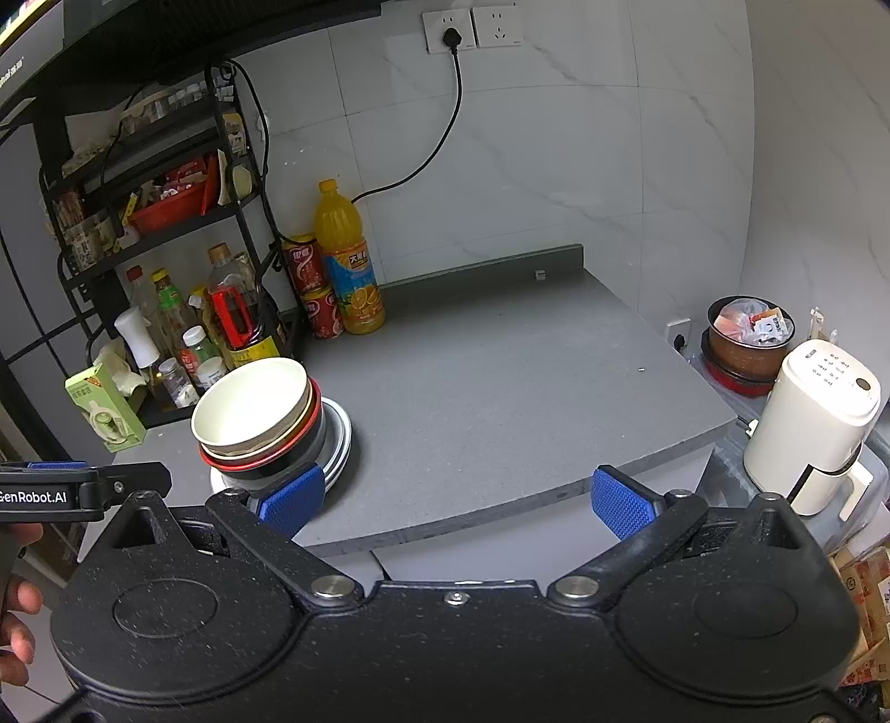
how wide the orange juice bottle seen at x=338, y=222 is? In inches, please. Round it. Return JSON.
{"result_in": 3}

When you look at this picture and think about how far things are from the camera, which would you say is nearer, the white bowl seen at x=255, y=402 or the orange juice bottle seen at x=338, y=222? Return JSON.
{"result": "white bowl"}

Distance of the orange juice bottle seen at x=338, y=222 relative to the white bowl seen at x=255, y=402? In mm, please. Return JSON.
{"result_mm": 315}

